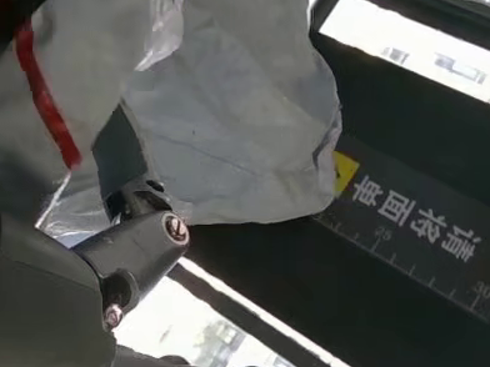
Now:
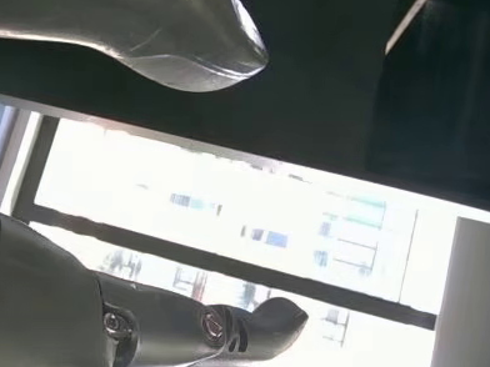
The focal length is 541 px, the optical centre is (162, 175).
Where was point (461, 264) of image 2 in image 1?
out of view
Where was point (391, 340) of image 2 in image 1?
out of view
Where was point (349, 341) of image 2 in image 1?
out of view
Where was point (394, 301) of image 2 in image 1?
out of view
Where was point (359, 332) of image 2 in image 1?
out of view
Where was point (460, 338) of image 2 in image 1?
out of view
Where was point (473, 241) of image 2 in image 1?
out of view
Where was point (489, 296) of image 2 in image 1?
out of view
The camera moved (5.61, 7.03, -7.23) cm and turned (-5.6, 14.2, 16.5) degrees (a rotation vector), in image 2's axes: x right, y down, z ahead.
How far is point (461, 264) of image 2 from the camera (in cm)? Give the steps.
Match in image 1: out of view, so can't triangulate
Estimated depth ≈ 202.4 cm
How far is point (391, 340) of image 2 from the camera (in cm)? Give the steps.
Match in image 1: out of view, so can't triangulate
Estimated depth ≈ 227.4 cm
